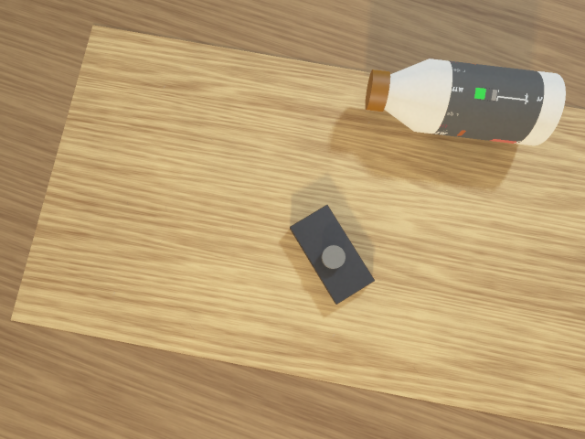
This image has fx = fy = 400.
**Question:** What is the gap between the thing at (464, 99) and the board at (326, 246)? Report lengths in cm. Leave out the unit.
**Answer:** 8.0

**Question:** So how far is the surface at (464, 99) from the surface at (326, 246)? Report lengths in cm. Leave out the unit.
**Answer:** 14.5

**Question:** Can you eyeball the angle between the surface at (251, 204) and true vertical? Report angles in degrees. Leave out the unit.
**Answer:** 90

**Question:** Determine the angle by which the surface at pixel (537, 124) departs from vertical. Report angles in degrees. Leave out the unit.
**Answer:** 41

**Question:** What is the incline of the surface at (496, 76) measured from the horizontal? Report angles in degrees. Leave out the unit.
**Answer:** 19

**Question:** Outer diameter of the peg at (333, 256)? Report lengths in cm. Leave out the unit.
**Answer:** 1.7

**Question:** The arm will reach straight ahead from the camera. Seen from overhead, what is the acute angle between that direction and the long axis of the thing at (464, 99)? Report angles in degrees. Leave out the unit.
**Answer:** 82

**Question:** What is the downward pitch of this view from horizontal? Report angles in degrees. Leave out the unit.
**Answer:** 82

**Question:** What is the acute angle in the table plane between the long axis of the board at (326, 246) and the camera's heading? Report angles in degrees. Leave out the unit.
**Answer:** 31

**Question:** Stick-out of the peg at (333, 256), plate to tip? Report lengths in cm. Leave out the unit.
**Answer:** 0.8

